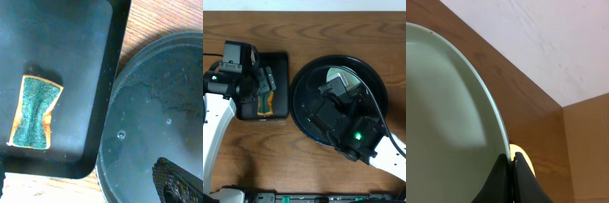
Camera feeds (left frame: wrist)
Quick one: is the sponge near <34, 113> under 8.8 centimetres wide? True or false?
True.
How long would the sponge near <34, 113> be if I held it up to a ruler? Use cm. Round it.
Approx. 9 centimetres.
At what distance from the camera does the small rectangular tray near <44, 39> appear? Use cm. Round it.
Approx. 26 centimetres.
